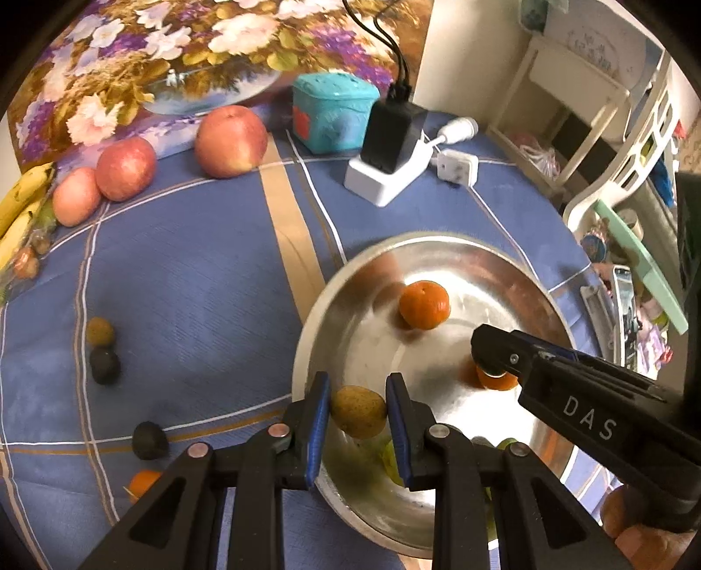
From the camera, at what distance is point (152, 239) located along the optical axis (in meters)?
0.183

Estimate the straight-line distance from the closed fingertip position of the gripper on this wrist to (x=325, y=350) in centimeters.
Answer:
3.2

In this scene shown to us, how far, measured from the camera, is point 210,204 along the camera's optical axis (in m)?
0.208

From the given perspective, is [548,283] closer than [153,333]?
No

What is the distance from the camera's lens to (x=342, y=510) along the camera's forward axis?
0.355 ft

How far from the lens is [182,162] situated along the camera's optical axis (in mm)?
233

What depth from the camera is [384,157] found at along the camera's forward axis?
21.1 cm

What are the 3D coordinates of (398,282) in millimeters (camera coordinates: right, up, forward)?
(33, 19, 200)

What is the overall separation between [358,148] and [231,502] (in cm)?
36.0

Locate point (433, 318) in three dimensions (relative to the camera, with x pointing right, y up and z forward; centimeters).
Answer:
(5.2, -0.7, 17.4)

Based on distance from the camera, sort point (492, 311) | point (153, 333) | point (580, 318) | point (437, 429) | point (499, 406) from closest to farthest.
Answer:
point (437, 429) → point (153, 333) → point (499, 406) → point (492, 311) → point (580, 318)

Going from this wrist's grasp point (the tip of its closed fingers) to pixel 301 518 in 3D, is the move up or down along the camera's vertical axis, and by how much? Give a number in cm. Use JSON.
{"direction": "down", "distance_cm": 9.3}

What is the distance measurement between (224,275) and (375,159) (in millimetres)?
164

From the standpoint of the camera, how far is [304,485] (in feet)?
0.204

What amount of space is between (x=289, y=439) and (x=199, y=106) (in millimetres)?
347

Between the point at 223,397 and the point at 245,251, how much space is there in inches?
4.25

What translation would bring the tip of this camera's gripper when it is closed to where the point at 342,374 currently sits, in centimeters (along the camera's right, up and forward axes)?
(-0.7, -0.7, 3.6)

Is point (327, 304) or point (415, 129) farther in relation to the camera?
point (415, 129)

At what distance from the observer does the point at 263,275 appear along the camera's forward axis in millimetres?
186

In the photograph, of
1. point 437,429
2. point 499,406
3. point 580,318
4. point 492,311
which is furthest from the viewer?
point 580,318

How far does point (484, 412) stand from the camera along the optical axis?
0.176 meters

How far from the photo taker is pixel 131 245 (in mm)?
177

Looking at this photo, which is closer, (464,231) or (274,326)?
(274,326)

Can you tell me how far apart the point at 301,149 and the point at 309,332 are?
0.769ft

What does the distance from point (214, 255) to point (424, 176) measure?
245mm

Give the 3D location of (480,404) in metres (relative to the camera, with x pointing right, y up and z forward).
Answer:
(0.095, -0.072, 0.178)

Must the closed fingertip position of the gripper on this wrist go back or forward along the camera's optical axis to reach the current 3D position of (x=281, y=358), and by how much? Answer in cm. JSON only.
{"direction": "forward", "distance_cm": 3.6}
